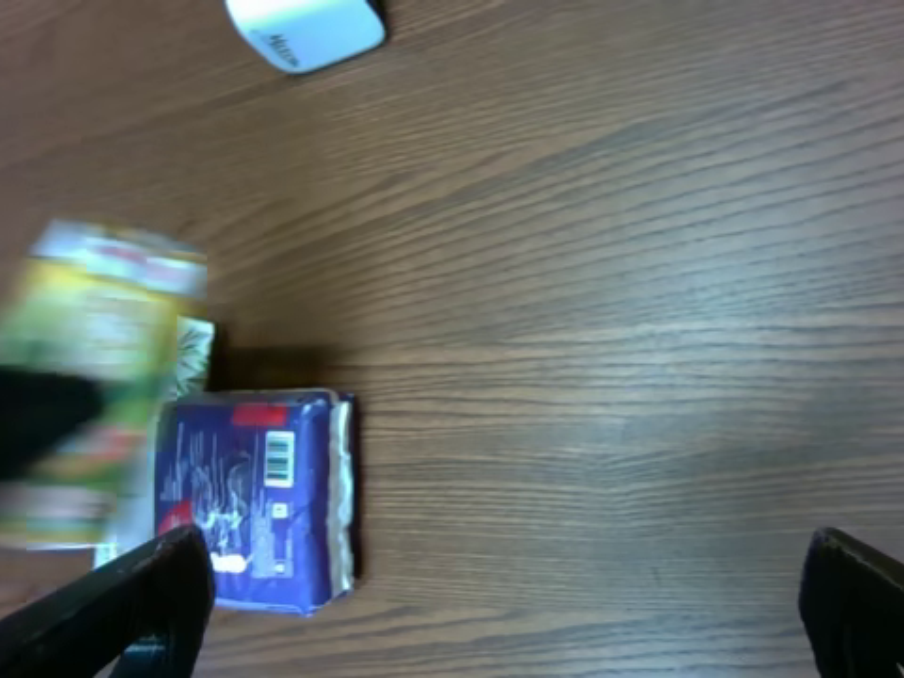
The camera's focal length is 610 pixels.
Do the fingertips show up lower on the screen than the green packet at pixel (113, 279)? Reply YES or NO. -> YES.
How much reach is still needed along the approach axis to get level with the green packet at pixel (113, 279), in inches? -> Around 6.5 inches.
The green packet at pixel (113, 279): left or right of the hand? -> Left.
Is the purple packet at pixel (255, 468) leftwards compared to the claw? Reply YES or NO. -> YES.
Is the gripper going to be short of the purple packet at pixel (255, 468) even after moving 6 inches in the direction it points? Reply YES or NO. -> YES.
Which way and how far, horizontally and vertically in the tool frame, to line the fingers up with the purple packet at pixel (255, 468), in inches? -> Left 6.0 inches, then down 6.1 inches.
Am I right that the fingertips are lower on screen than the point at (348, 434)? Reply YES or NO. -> YES.
